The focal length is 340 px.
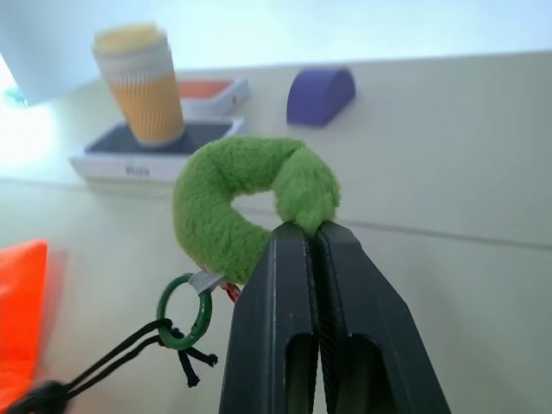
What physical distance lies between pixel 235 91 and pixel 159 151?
0.19 m

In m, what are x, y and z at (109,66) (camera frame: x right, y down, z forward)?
(-0.150, -0.130, 0.316)

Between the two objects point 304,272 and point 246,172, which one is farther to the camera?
point 246,172

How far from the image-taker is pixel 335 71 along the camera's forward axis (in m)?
0.42

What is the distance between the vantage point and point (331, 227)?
90mm

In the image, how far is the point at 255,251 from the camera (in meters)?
0.10

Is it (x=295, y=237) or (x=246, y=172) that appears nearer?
(x=295, y=237)

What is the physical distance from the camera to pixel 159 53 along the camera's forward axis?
32.6 cm

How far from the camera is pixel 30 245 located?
0.26 metres

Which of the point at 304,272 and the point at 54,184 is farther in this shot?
the point at 54,184

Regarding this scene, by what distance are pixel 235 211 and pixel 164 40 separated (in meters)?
0.29

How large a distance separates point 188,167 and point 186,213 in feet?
0.06

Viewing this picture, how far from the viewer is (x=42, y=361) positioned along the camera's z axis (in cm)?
20.6

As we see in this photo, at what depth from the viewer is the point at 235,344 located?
0.198 ft

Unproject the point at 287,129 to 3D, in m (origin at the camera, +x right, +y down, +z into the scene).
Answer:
(0.020, -0.092, 0.410)

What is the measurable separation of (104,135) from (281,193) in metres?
0.37

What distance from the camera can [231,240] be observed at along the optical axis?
102 mm
